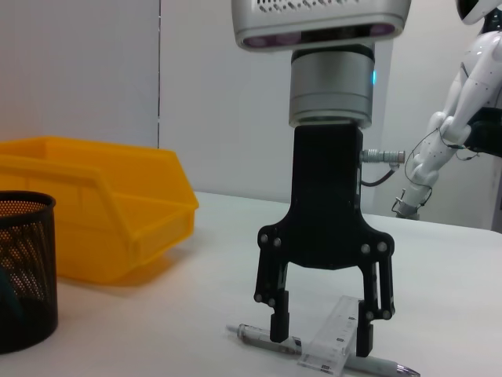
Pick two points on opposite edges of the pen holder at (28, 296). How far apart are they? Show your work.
True size: about 12.3 cm
Edges: (29, 192), (29, 346)
Size in pixels = 346 - 192 = 154 px
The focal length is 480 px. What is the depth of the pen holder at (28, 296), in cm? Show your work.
Depth = focal length * true size / size in pixels = 480 * 12.3 / 154 = 38.3 cm
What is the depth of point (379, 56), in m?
0.773
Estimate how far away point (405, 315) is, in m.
0.451
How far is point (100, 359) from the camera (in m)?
0.355
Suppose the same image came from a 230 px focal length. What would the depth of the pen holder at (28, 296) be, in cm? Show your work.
Depth = focal length * true size / size in pixels = 230 * 12.3 / 154 = 18.4 cm
